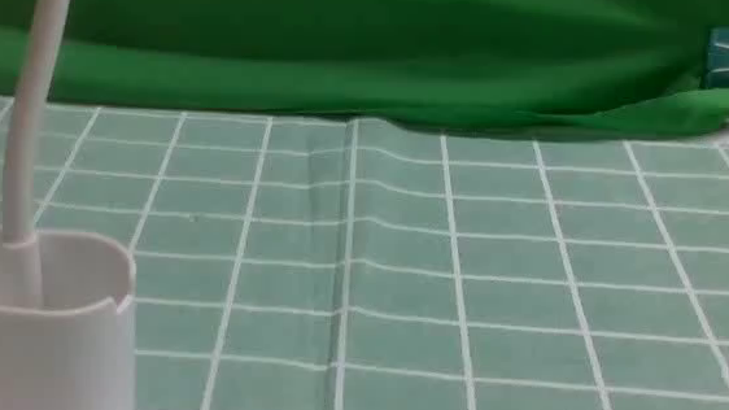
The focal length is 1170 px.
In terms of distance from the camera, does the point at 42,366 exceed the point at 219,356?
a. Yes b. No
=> b
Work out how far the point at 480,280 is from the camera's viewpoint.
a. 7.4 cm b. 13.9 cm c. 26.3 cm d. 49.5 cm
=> d
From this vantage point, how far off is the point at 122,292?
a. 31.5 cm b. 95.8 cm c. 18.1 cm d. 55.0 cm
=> a
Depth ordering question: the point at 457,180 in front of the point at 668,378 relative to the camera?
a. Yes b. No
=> b
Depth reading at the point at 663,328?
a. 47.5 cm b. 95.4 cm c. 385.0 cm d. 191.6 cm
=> a
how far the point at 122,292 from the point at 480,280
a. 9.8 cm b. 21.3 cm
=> b
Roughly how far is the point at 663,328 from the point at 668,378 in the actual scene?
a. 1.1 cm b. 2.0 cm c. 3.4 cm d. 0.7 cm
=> c
